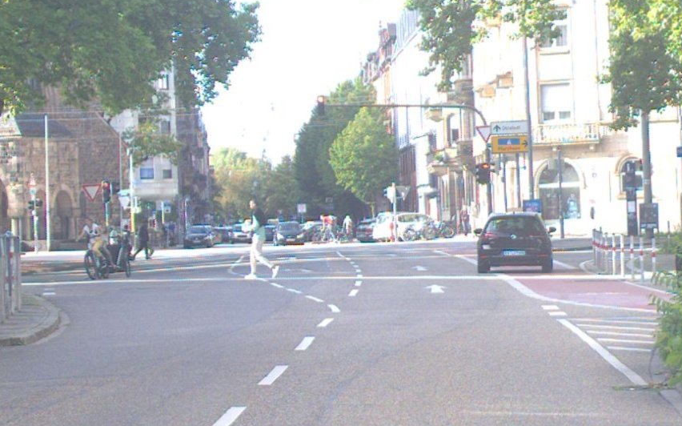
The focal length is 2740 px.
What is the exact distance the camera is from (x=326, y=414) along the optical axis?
20924 millimetres

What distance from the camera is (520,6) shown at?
65.5 m

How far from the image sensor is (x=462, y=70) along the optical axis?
228ft

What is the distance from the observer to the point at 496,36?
68.1 metres
